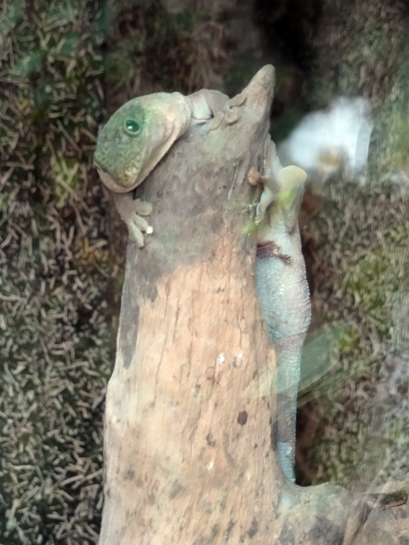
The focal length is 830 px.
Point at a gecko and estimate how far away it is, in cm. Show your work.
Location: (273, 223)
Edge pixels: (145, 97), (293, 479)
Apparent size = √((293 − 145)² + (479 − 97)²) = 410 px
True size ≈ 18.0 cm
Distance from the camera = focal length × true size ÷ apparent size = 830 × 18.0 ÷ 410 = 36.4 cm
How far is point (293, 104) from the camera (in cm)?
40.6
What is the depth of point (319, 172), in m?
0.41
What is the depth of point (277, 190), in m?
0.36
